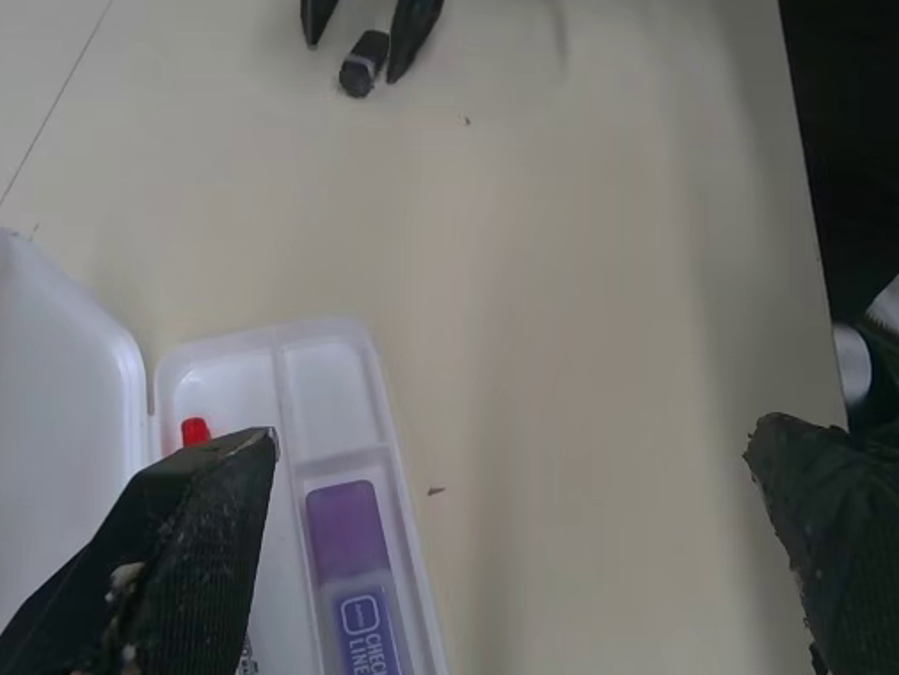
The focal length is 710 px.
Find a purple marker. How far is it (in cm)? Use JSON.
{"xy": [343, 517], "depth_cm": 25.9}
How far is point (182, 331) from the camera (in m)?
0.307
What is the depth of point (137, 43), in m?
0.399
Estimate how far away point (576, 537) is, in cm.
26.2
